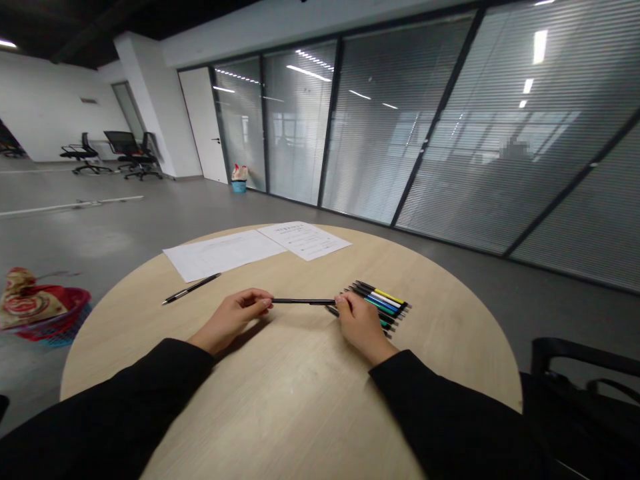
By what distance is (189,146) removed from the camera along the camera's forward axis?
4.208 m

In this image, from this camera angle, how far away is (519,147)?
550.0 cm

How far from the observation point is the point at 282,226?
32.99 inches

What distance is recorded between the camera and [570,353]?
595 mm

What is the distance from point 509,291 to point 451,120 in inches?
255.53

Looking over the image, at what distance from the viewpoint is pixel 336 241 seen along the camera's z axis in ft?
2.465

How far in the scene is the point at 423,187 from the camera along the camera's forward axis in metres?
4.076

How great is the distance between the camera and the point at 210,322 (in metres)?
0.323

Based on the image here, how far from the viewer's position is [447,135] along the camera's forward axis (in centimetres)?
650.1

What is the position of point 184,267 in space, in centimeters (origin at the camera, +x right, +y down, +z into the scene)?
(-35.6, 9.6, 54.1)

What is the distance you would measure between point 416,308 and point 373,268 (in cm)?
17.5

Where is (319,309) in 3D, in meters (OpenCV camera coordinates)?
(-0.002, 0.199, 0.458)

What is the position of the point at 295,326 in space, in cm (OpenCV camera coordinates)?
(-4.9, 22.3, 41.2)

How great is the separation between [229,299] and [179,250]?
0.372 metres

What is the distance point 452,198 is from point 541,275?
181.0 cm

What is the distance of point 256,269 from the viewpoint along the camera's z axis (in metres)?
0.568
